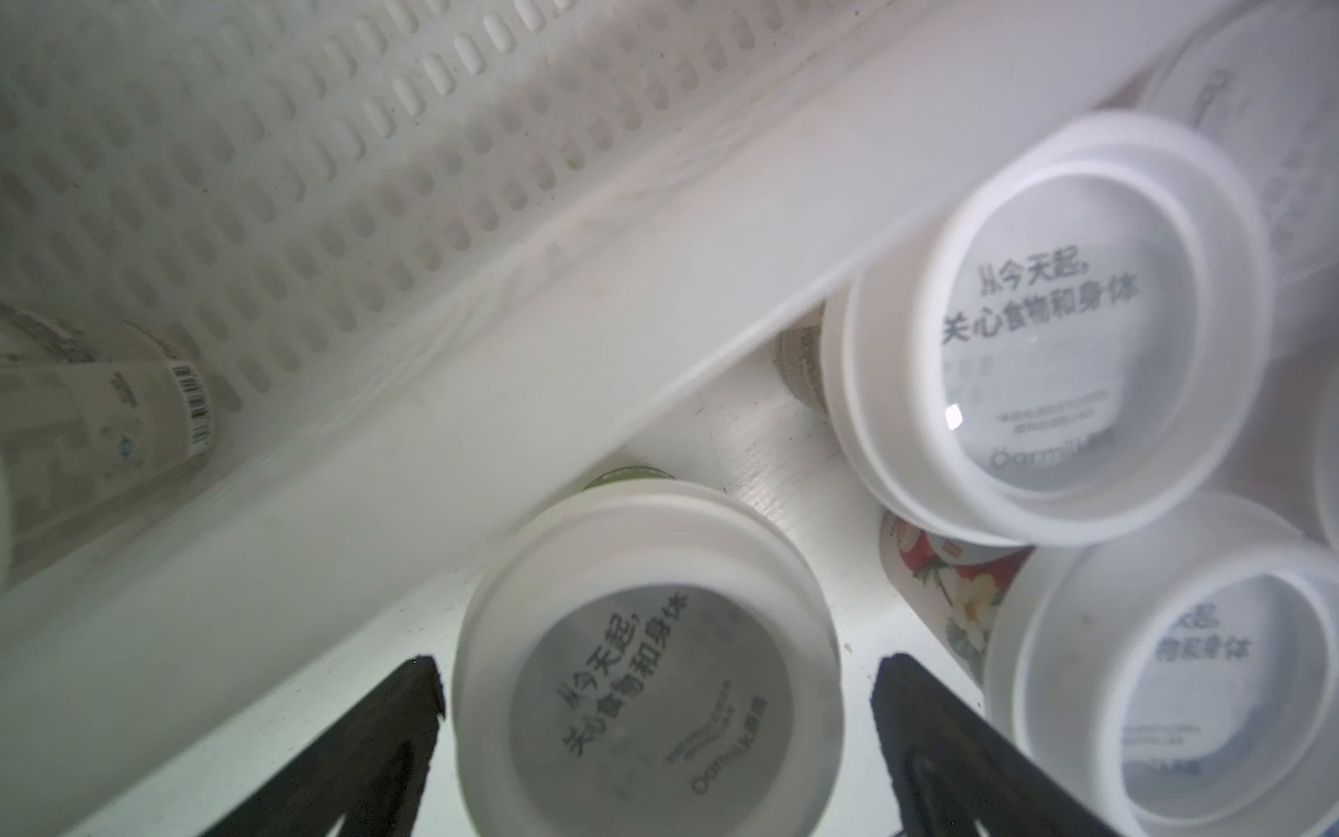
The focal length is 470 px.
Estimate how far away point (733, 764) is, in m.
0.086
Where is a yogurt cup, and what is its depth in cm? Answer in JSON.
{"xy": [648, 684], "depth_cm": 8.7}
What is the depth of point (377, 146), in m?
0.126
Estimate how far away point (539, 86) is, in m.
0.128
